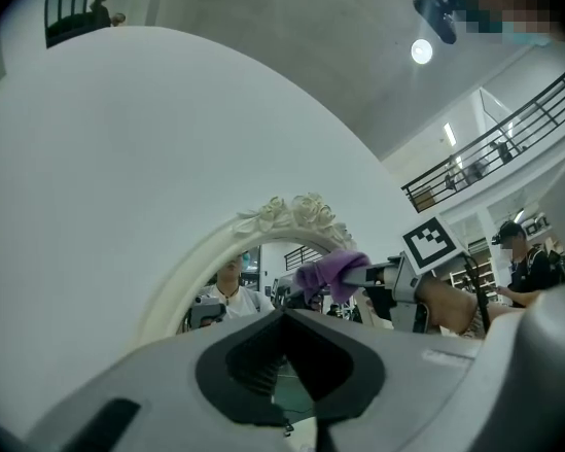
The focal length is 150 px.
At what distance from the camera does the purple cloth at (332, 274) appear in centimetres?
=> 27.1
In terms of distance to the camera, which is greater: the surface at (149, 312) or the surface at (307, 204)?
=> surface at (307, 204)
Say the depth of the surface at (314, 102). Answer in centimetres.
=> 98.9
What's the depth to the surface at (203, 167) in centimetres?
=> 26.2
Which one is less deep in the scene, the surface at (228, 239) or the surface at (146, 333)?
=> surface at (146, 333)
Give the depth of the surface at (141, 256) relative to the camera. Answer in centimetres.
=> 15.7
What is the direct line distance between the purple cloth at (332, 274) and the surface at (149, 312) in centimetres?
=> 28.3
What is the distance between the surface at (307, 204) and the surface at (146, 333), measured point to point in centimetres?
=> 31.6
